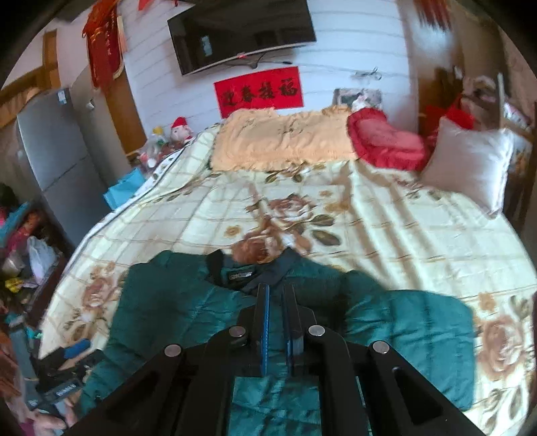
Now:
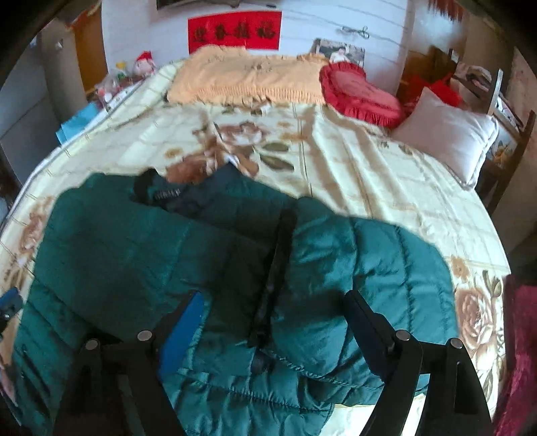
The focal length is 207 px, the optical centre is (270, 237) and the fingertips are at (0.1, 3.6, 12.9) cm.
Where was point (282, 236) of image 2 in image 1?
[337, 315]
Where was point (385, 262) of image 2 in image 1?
[413, 323]
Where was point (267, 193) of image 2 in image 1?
[322, 272]
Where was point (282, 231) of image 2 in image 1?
[337, 312]
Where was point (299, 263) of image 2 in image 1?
[351, 334]
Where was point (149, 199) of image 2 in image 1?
[223, 279]
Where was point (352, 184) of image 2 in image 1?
[390, 247]
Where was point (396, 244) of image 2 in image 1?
[419, 307]
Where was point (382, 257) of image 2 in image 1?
[409, 320]
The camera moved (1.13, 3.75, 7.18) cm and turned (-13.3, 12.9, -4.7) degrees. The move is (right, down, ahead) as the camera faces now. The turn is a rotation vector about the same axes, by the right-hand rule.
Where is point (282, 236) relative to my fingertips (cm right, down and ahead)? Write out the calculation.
Match in image 1: (337, 315)
Lens distortion: too large to triangulate
Depth ≈ 19.2 cm
Right of the camera = (x - centre x) · depth / focal length = (282 - 270) · 19.2 / 207 = 1.1 cm
Down from the camera = (y - centre y) · depth / focal length = (236 - 237) · 19.2 / 207 = -0.1 cm
From the fingertips = (right, down, depth) - fingertips = (1.1, -0.1, 19.2) - (0.1, 3.6, 12.9) = (1.0, -3.7, 6.3) cm
Between the fingers? no
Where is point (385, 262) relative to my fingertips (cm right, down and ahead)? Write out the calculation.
Match in image 1: (413, 323)
Lens distortion: too large to triangulate
Depth ≈ 13.7 cm
Right of the camera ≈ 8.6 cm
Down from the camera ≈ 1.9 cm
From the fingertips = (right, down, depth) - fingertips = (8.6, 1.9, 13.7) - (0.1, 3.6, 12.9) = (8.5, -1.7, 0.8) cm
Between the fingers? no
